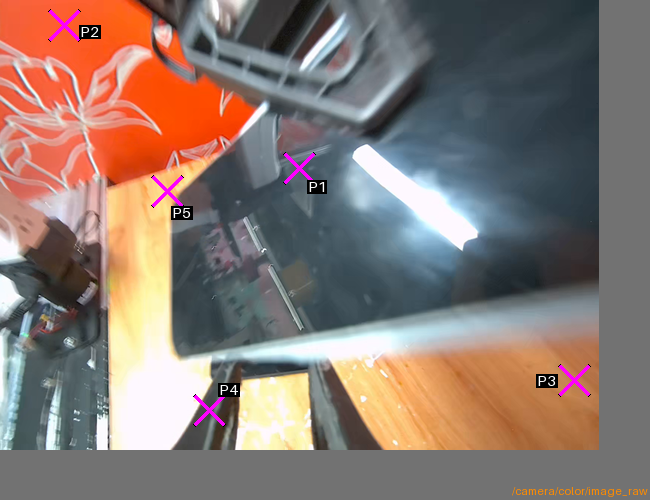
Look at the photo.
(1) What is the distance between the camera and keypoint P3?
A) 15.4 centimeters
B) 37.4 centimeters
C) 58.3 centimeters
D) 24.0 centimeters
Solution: B
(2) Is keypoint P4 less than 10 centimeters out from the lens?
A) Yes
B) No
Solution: A
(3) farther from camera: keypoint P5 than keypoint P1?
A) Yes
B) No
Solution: A
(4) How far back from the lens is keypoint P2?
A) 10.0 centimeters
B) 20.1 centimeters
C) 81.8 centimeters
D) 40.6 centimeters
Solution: D
